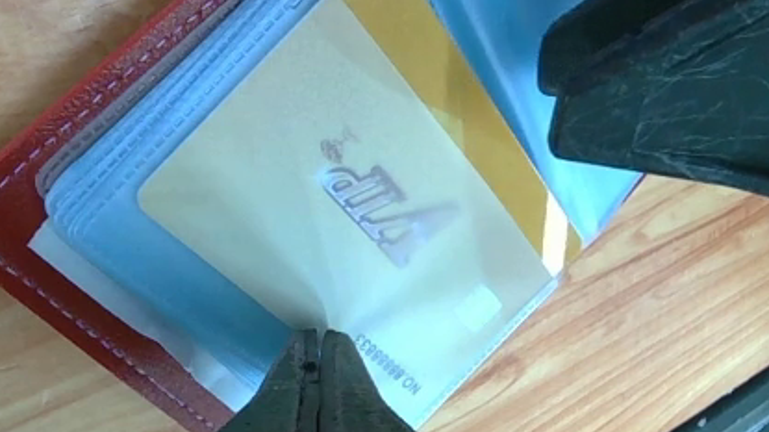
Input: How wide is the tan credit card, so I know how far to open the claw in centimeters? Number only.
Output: 5.4
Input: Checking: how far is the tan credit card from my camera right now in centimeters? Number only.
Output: 13.9
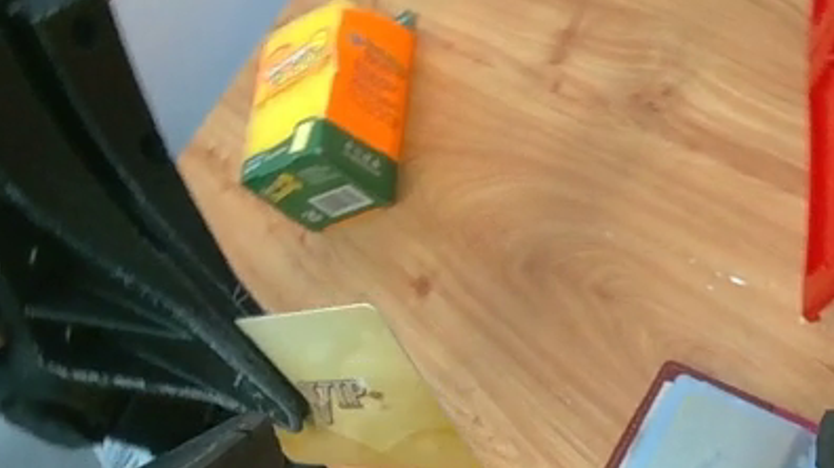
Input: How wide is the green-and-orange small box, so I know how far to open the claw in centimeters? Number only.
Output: 9.4
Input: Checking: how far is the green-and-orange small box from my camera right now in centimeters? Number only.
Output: 55.0
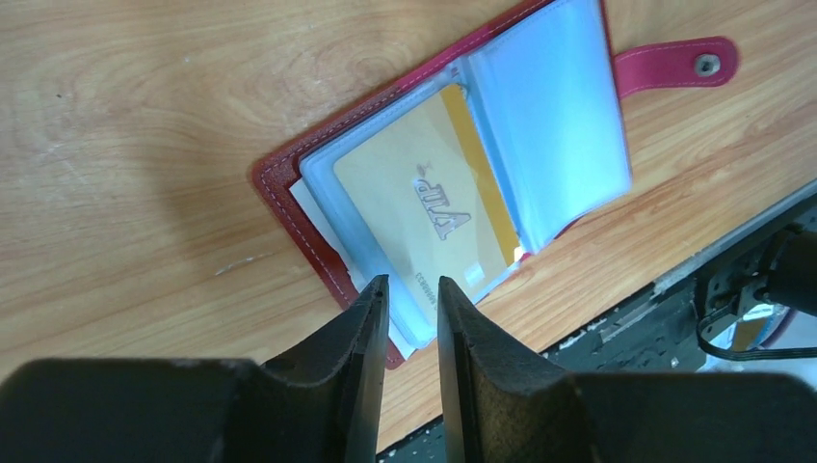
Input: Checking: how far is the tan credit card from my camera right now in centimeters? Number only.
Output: 15.1
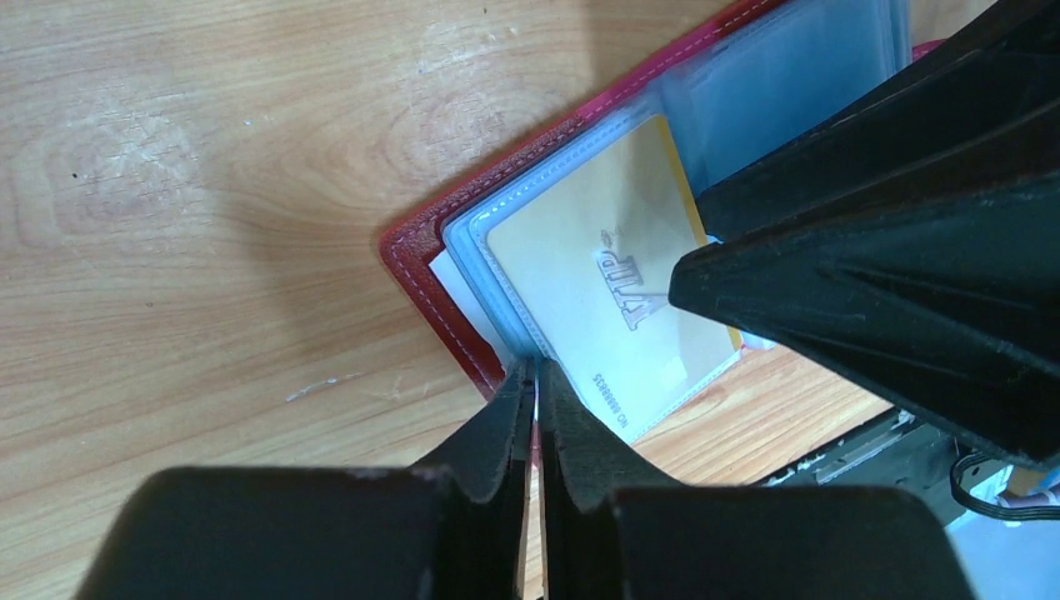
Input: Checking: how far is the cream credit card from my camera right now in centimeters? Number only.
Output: 13.8
